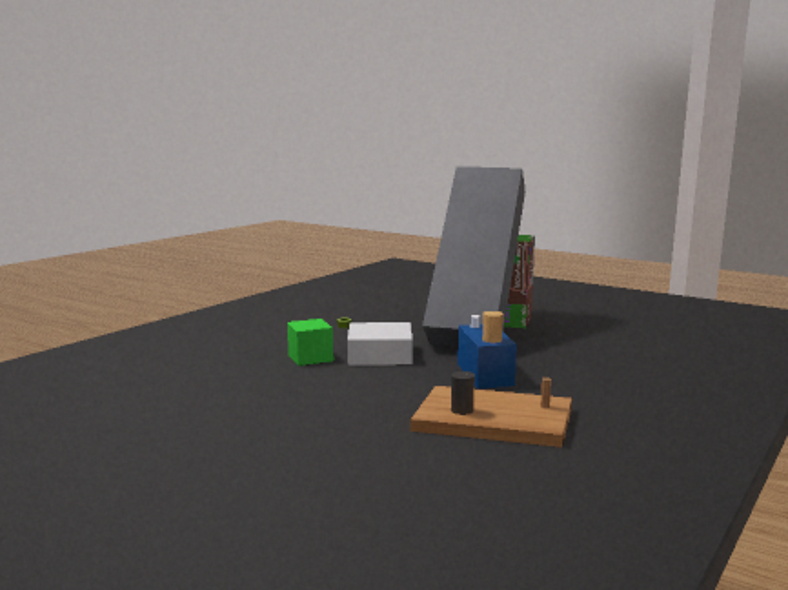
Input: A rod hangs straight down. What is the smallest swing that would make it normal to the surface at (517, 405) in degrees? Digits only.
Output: 0
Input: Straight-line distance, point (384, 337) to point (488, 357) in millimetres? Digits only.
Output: 125
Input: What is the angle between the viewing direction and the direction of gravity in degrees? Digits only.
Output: 77
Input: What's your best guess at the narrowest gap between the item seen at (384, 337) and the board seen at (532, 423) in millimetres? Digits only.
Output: 96
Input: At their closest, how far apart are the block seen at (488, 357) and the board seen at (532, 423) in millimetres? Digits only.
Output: 31
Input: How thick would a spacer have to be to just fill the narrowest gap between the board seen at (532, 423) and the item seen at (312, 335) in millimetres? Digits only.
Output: 147
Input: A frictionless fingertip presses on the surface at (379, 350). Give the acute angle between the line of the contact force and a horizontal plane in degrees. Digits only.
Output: 0
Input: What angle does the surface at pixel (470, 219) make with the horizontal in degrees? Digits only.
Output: 47
